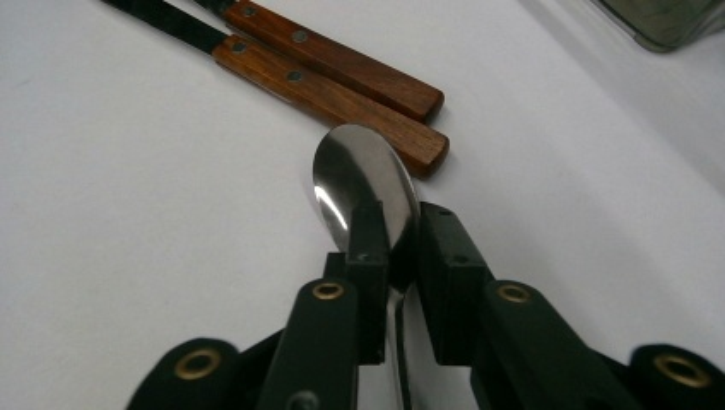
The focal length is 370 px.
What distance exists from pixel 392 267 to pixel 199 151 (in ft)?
0.286

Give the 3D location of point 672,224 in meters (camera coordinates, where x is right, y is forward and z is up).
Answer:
(0.100, 0.119, -0.006)

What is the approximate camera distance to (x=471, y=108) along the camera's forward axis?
0.139 metres

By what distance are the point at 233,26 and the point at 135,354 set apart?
12.5cm

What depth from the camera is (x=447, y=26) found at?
0.158 metres

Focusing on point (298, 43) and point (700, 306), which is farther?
point (298, 43)

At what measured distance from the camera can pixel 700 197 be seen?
0.123m

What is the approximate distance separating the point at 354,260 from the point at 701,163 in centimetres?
13.5

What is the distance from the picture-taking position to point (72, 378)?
10.1 centimetres

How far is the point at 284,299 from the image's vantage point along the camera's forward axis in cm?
10.9

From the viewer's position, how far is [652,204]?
12.2 cm

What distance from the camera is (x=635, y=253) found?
11.5 centimetres

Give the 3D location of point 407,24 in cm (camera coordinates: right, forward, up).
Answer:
(2.0, 15.9, 7.8)

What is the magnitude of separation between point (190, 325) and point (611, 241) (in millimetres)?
130

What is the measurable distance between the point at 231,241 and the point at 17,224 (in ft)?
0.236

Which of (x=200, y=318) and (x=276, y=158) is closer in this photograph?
(x=200, y=318)

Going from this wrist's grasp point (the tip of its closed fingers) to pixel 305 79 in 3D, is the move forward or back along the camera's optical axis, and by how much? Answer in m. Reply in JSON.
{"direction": "forward", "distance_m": 0.021}

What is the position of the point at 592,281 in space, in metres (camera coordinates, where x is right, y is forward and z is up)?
(0.069, 0.111, -0.023)

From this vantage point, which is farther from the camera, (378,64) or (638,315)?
(378,64)

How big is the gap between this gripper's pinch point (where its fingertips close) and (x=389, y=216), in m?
0.023

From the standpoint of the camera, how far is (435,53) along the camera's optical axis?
15.2 centimetres

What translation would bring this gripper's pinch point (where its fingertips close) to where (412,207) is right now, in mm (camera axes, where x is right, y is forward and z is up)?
(3, -23, 6)

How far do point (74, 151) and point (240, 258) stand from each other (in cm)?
7.8

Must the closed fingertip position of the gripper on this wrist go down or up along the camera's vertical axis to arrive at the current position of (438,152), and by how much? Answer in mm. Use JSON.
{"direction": "up", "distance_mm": 23}

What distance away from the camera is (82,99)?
5.66 inches
